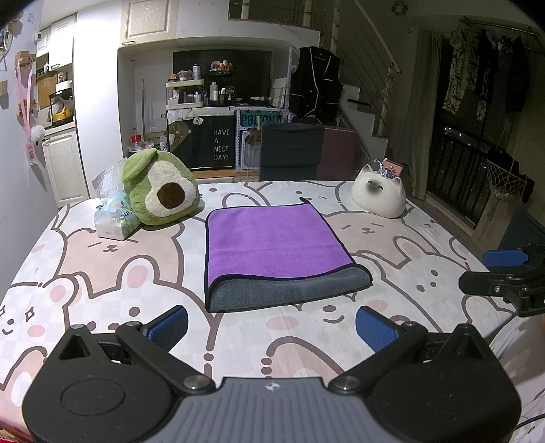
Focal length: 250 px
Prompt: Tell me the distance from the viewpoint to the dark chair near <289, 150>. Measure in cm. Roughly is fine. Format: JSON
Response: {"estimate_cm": 137}

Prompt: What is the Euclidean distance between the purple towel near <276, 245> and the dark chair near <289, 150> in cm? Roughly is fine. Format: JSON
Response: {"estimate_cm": 101}

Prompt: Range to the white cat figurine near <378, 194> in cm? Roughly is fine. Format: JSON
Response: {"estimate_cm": 66}

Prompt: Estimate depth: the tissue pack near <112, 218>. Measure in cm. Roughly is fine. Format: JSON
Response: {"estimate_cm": 48}

